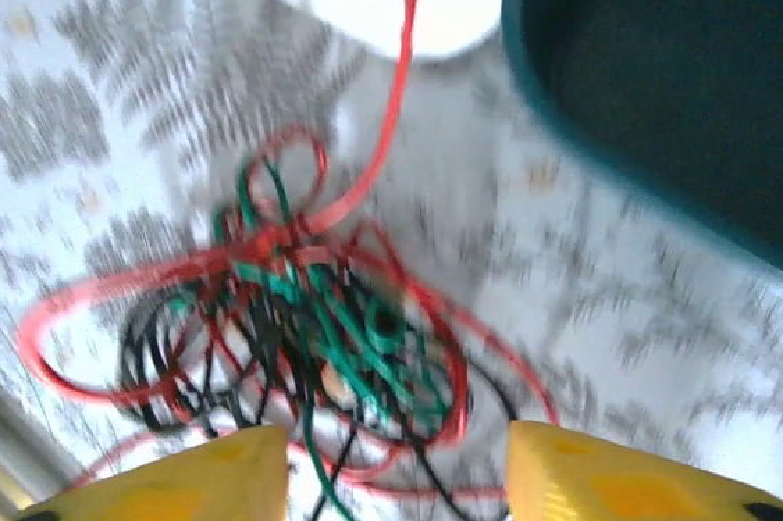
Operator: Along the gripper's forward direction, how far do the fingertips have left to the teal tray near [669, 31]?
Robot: 13.4 cm more.
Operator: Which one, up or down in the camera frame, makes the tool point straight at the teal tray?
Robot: Nudge it up.
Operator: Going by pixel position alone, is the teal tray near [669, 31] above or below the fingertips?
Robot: In the 2D image, the teal tray near [669, 31] is above the fingertips.
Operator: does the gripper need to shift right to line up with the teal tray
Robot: Yes
